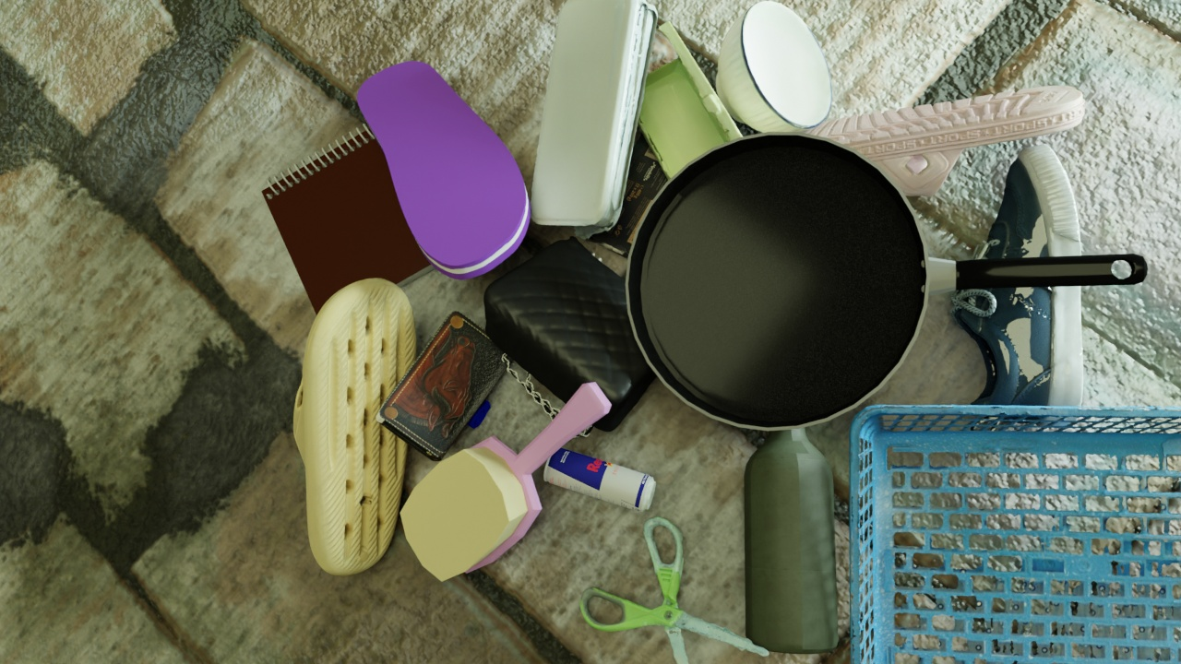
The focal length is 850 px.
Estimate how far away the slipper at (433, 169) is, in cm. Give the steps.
Edge pixels: (405, 61), (490, 270)
True span parallel to the image plane: about 20.9 cm
Apparent span = sqrt((490 - 405)^2 + (270 - 61)^2) = 226 px
Depth = focal length * true span / apparent span = 850 * 20.9 / 226 = 78.6 cm
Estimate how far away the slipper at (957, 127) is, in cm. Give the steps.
Edge pixels: (812, 134), (1081, 92)
True span parallel to the image plane: about 22.9 cm
Apparent span = sqrt((1081 - 812)^2 + (134 - 92)^2) = 272 px
Depth = focal length * true span / apparent span = 850 * 22.9 / 272 = 71.6 cm
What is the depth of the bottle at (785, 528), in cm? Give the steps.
Edge pixels: (786, 429), (792, 653)
True span parallel to the image plane: about 18.1 cm
Apparent span = sqrt((792 - 786)^2 + (653 - 429)^2) = 224 px
Depth = focal length * true span / apparent span = 850 * 18.1 / 224 = 68.7 cm
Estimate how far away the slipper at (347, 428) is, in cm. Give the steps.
Edge pixels: (363, 279), (337, 575)
True span parallel to the image plane: about 26.2 cm
Apparent span = sqrt((363 - 337)^2 + (575 - 279)^2) = 297 px
Depth = focal length * true span / apparent span = 850 * 26.2 / 297 = 75.0 cm
